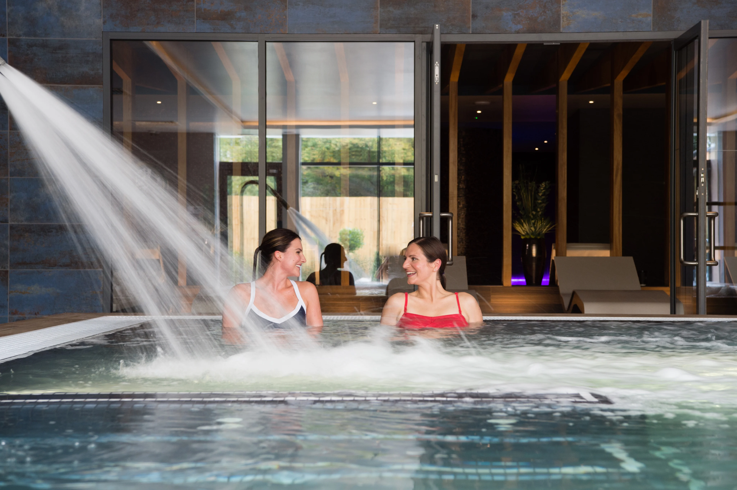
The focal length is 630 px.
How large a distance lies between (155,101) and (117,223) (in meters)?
1.01

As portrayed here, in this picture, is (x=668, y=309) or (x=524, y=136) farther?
(x=524, y=136)

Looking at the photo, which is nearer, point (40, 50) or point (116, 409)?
point (116, 409)

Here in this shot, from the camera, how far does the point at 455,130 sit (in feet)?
26.3

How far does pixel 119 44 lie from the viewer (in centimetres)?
475

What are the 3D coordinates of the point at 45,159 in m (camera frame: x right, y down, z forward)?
(-2.43, -0.64, 4.72)

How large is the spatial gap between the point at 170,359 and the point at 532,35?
360 cm

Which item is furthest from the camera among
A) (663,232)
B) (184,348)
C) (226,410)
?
(663,232)

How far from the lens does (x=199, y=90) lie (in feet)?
15.7

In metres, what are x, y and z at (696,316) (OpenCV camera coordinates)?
(1.65, 0.36, 3.17)

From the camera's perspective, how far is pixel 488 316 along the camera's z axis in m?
3.28

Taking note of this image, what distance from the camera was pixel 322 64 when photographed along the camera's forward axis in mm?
4809

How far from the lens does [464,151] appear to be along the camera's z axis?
1019 centimetres

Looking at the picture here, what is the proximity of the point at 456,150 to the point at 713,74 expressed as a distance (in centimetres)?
352

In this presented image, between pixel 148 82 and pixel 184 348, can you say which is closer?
pixel 184 348

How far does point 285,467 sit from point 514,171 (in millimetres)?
11310

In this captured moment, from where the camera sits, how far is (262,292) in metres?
3.12

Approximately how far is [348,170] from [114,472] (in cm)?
400

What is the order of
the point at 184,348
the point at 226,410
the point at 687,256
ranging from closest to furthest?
the point at 226,410 → the point at 184,348 → the point at 687,256

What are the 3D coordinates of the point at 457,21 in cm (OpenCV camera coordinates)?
(66, -165, 464)

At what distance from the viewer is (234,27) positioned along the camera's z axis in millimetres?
4680

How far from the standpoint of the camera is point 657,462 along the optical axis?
1097 millimetres

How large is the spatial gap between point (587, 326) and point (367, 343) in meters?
1.09
